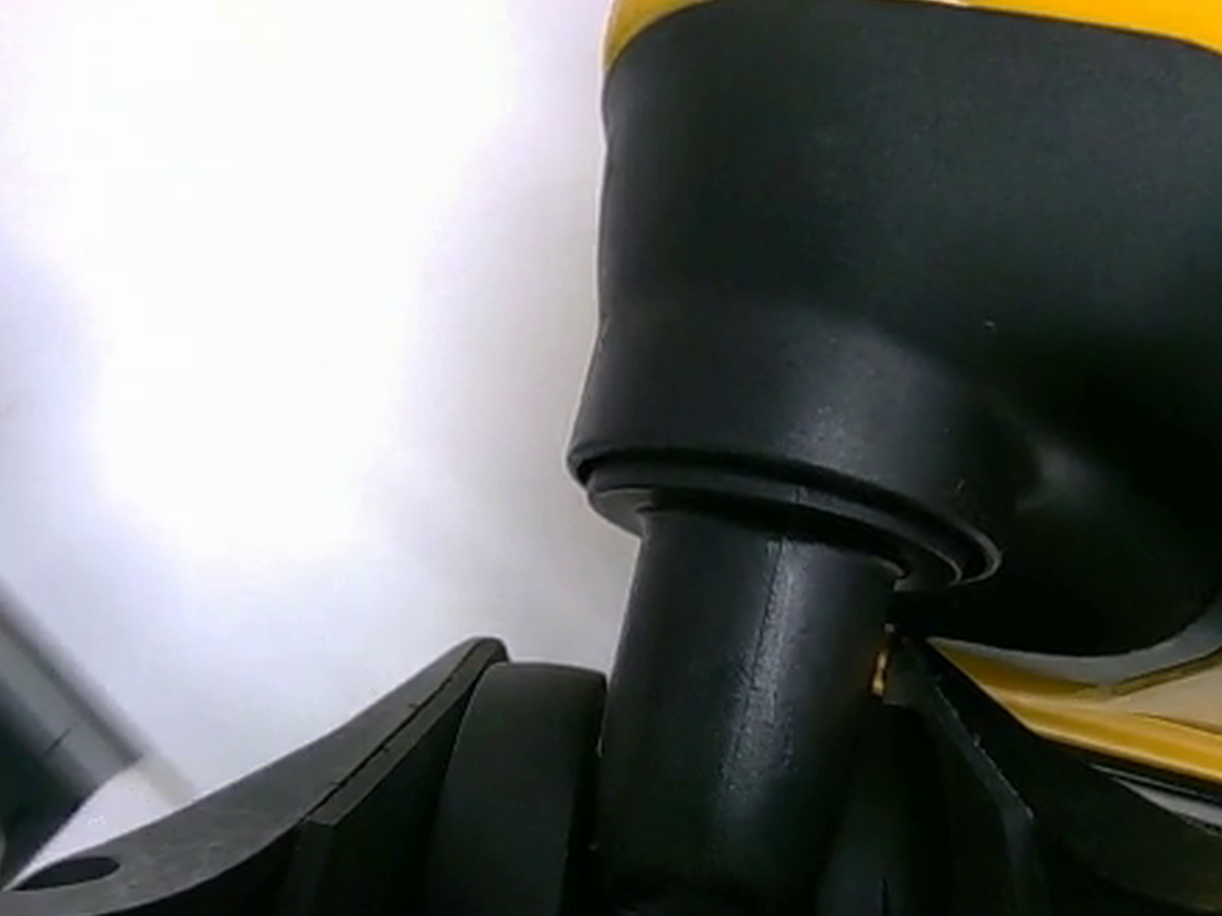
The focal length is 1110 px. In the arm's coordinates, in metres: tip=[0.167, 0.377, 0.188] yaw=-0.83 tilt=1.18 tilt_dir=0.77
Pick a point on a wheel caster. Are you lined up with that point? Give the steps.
Wheel caster: pixel (758, 767)
Where the gripper would land if lowered straight down: (696, 662)
Offset right in the picture ≈ 0.011 m
Offset up in the picture ≈ -0.017 m
Picture right, in the arm's axes = (cos(yaw), sin(yaw)) = (cos(-0.83), sin(-0.83)) = (0.675, -0.738)
Picture up, in the arm's axes = (-sin(yaw), cos(yaw)) = (0.738, 0.675)
Move = offset right × picture right + offset up × picture up = 0.011 × (0.675, -0.738) + (-0.017) × (0.738, 0.675) = (-0.005, -0.020) m
New position = tip + move = (0.167, 0.377) + (-0.005, -0.020) = (0.162, 0.357) m
Distance to move = √((-0.005)² + (-0.020)²) = 0.021 m
Lined up (within 0.02 m)? 0.021 ≥ 0.02, so no
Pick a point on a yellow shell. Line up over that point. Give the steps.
Yellow shell: pixel (1092, 12)
Where the gripper would land if lowered straight down: (696, 662)
Offset right in the picture ≈ 0.044 m
Offset up in the picture ≈ 0.047 m
Picture right, in the arm's axes = (cos(yaw), sin(yaw)) = (cos(-0.83), sin(-0.83)) = (0.675, -0.738)
Picture up, in the arm's axes = (-sin(yaw), cos(yaw)) = (0.738, 0.675)
Move = offset right × picture right + offset up × picture up = 0.044 × (0.675, -0.738) + 0.047 × (0.738, 0.675) = (0.064, -0.001) m
New position = tip + move = (0.167, 0.377) + (0.064, -0.001) = (0.231, 0.376) m
Distance to move = √(0.064² + (-0.001)²) = 0.064 m
Lined up before moving (within 0.02 m)? 0.064 ≥ 0.02, so no
